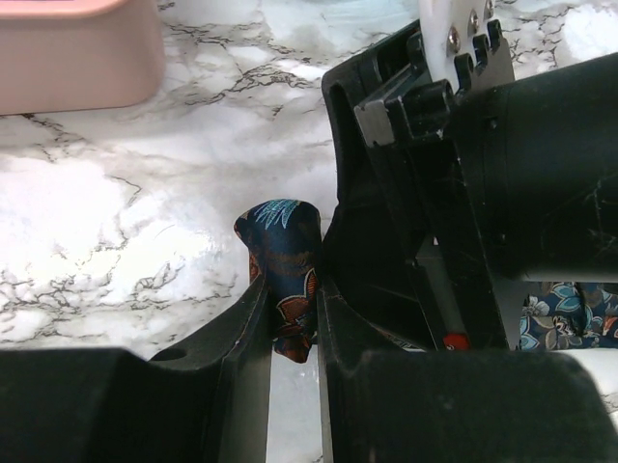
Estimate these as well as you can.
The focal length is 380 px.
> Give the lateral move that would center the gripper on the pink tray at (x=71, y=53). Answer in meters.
Around 0.079 m to the left.
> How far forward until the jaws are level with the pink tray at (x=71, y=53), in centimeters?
The pink tray at (x=71, y=53) is 5.5 cm ahead.
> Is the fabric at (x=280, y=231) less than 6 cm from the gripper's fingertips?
yep
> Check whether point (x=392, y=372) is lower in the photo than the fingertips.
Yep.
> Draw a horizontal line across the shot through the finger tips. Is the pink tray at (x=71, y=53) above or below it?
In the shot, the pink tray at (x=71, y=53) is above the finger tips.
